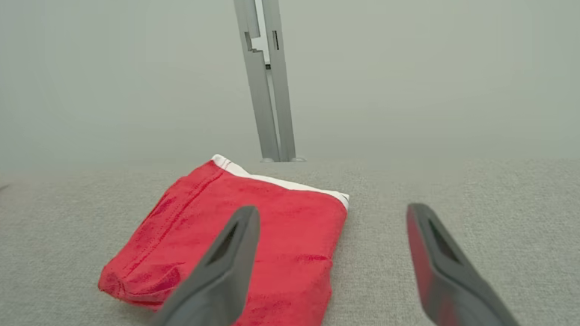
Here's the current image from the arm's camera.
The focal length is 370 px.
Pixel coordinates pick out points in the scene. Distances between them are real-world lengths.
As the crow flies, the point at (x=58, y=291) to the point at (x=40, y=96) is 72.9 centimetres.
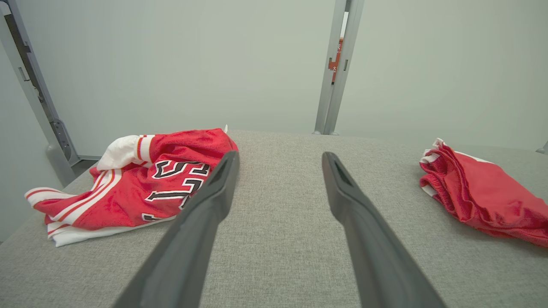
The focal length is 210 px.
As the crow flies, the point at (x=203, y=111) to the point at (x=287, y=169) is 52.5 centimetres.
